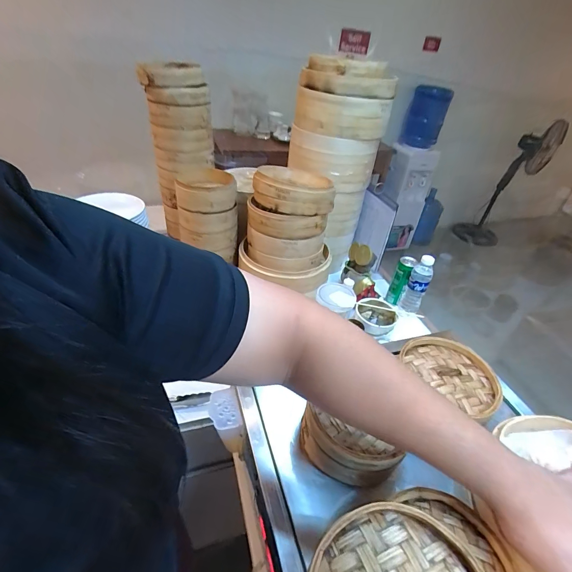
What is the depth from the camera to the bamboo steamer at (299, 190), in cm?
80.9
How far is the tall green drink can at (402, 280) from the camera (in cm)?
97.3
